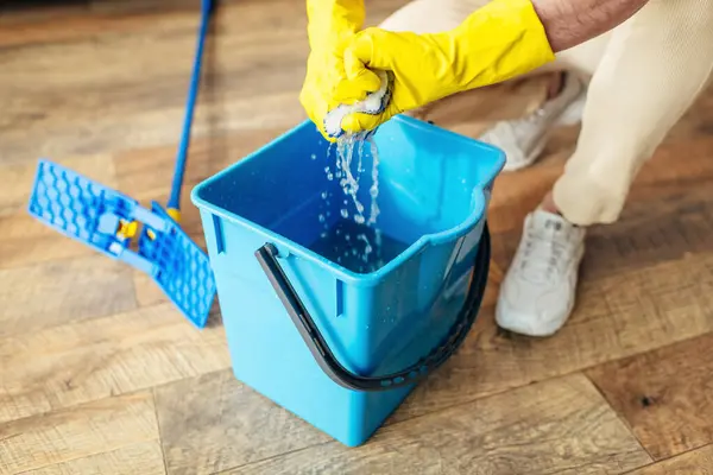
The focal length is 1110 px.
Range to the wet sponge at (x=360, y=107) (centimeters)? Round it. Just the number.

121

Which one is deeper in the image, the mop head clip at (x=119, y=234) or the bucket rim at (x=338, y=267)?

mop head clip

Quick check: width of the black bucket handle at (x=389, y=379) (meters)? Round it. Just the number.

0.22

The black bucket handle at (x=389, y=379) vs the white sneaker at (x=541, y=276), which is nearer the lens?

black bucket handle

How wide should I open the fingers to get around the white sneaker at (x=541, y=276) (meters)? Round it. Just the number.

0.09

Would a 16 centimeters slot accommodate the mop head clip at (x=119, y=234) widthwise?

Yes.

